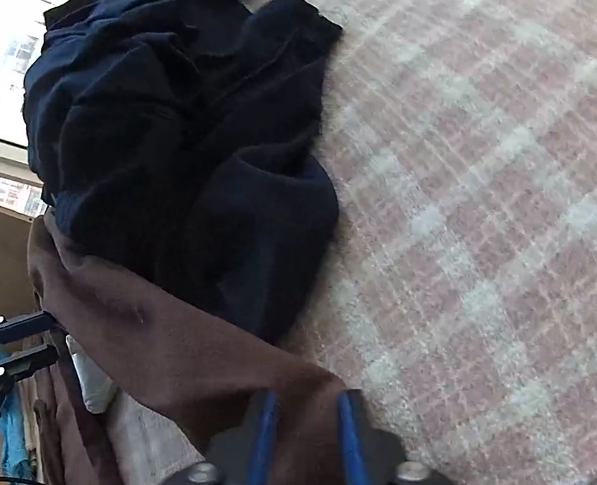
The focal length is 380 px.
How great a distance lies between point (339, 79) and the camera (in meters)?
0.196

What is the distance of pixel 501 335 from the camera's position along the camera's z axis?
0.109m

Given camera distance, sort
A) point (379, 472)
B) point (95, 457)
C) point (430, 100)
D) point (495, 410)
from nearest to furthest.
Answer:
1. point (379, 472)
2. point (495, 410)
3. point (430, 100)
4. point (95, 457)

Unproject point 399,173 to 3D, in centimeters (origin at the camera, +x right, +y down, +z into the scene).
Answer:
(4.1, -2.9, 15.4)

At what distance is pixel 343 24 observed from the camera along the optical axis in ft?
0.679

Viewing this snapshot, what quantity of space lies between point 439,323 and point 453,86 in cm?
9.9

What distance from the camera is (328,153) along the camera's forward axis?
0.609ft

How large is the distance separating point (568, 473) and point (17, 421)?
88.8 cm

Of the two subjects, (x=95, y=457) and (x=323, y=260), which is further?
(x=95, y=457)

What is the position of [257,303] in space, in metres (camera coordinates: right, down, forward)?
(-0.017, 0.026, 0.159)

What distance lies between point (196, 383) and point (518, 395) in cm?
11.2

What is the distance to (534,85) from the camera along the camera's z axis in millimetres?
119

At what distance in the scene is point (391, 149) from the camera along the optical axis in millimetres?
160

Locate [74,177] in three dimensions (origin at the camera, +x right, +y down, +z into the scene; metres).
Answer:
(-0.105, -0.034, 0.158)

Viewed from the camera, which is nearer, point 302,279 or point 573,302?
point 573,302

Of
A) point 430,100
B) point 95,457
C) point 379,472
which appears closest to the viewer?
point 379,472

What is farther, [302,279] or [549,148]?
[302,279]

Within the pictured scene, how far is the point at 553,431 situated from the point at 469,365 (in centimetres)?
3.7

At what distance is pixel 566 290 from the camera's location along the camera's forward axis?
9.7cm

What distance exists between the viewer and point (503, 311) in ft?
0.362

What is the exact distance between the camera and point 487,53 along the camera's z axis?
13.7 centimetres

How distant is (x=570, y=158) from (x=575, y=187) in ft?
0.036
